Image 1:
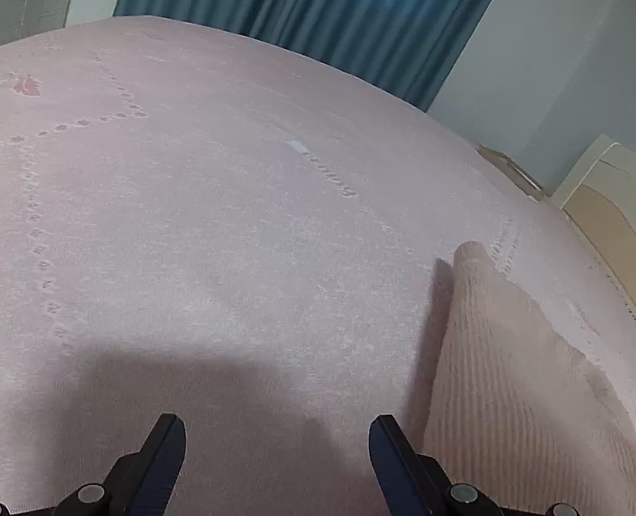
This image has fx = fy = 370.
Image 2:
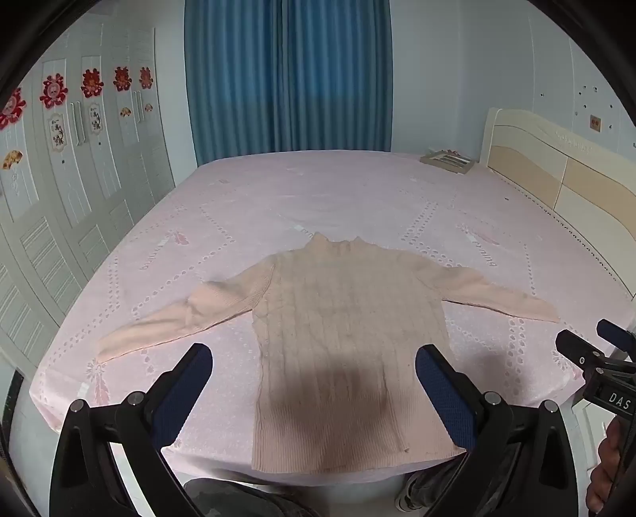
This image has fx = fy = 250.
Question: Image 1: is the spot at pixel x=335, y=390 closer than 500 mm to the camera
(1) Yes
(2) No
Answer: (1) Yes

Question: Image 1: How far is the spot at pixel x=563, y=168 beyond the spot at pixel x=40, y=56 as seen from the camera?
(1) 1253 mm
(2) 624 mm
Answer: (1) 1253 mm

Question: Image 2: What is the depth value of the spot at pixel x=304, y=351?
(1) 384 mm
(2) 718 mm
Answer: (1) 384 mm

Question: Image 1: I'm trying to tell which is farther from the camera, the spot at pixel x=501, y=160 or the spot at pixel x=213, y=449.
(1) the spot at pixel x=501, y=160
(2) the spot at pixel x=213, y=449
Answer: (1) the spot at pixel x=501, y=160

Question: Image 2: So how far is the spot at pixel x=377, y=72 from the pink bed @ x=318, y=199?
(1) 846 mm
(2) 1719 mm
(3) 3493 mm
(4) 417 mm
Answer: (2) 1719 mm

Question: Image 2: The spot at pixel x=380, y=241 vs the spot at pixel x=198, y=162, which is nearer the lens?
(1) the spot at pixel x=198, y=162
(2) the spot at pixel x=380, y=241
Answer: (2) the spot at pixel x=380, y=241

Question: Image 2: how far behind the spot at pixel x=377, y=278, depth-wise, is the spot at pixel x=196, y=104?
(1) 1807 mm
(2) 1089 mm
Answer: (2) 1089 mm

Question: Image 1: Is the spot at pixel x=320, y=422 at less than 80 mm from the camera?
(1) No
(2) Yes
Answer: (1) No

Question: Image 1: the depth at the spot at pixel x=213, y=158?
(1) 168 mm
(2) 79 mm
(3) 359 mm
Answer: (3) 359 mm

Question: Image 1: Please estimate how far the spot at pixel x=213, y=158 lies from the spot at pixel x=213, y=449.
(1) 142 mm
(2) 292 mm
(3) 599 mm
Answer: (2) 292 mm

